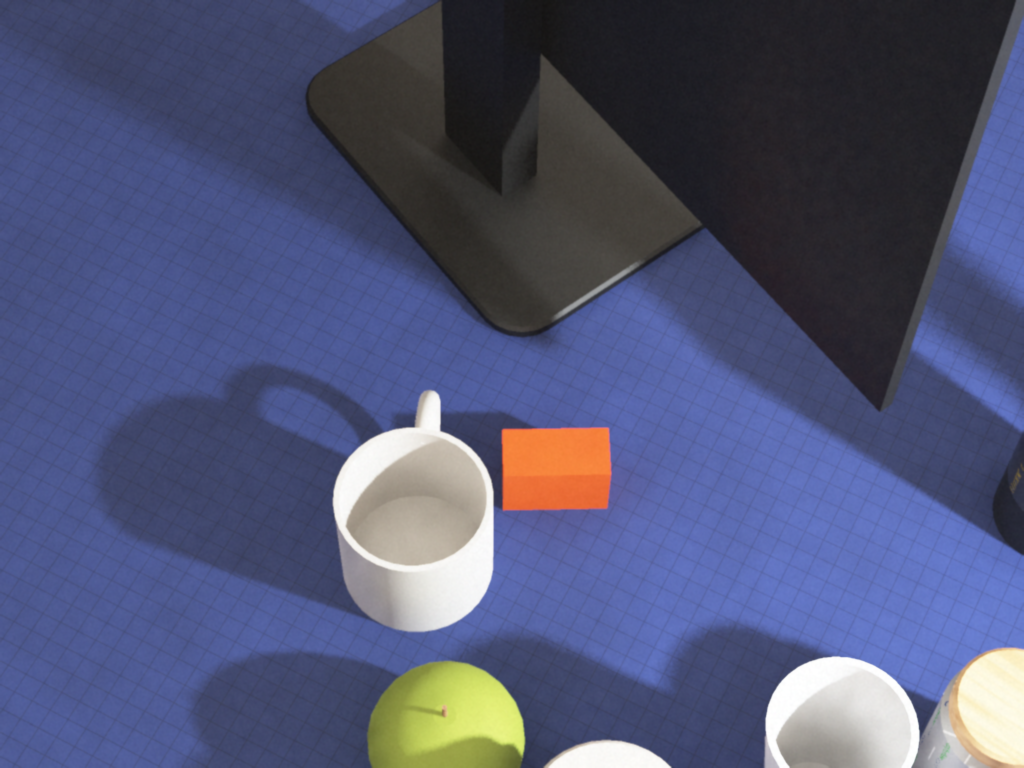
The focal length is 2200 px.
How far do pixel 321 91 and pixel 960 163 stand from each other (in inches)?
20.15

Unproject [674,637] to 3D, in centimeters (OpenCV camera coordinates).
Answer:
(8.4, 13.2, 114.3)

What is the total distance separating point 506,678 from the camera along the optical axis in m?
1.131

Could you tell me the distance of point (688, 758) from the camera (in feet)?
3.646

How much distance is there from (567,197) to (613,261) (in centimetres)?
5.0

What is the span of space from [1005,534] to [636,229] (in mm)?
268

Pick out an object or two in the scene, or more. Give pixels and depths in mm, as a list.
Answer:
- block (555, 468): 1144 mm

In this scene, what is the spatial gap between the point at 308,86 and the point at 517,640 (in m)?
0.368

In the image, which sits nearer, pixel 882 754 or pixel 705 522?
pixel 882 754

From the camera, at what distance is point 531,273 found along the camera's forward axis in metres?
1.237

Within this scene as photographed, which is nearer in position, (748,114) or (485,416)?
(748,114)

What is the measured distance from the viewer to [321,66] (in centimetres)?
131.8

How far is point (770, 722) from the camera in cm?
100.4

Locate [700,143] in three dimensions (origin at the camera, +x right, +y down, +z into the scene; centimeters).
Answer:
(9.2, -11.7, 107.2)

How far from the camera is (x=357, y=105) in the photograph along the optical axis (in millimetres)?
1292

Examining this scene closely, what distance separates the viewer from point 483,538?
1.092 meters

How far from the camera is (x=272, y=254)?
1.254m

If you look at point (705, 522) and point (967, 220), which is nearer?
point (705, 522)
